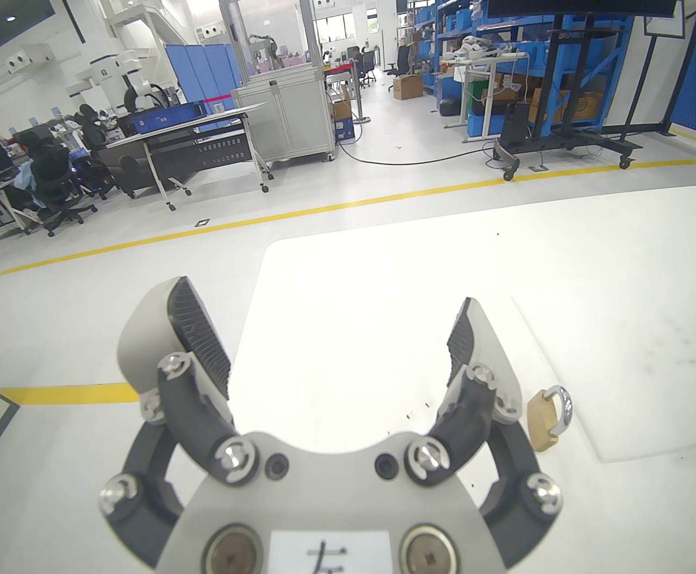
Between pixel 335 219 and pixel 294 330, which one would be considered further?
pixel 335 219

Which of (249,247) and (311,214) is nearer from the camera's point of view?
(249,247)

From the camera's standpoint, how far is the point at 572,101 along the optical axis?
1970mm

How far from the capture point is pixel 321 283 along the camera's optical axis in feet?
1.372

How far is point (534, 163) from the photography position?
2147mm

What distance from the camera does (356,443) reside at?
0.253 m

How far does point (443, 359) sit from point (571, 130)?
2998mm

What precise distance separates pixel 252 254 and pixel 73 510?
1551 mm

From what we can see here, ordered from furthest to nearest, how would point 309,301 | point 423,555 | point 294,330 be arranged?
point 309,301 > point 294,330 > point 423,555

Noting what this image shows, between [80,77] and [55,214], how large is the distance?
1.792 m

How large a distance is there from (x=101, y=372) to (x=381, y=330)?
170.4 cm

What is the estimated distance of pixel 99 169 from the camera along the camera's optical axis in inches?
142.99

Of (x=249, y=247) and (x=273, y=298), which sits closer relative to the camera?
(x=273, y=298)

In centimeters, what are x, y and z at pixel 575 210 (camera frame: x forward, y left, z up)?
(44.6, -43.0, 14.0)

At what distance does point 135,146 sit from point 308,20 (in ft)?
7.575

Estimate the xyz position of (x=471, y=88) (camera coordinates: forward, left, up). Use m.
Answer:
(3.021, -1.626, 2.417)

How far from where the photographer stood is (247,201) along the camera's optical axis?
2662 millimetres

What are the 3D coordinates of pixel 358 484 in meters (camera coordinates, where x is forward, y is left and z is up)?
(0.057, -0.004, -0.044)

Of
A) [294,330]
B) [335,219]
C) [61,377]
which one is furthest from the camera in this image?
[335,219]

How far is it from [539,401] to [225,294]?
5.457 ft

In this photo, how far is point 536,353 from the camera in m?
0.281

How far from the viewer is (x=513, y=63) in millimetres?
2407

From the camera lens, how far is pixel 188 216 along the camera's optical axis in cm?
264.8
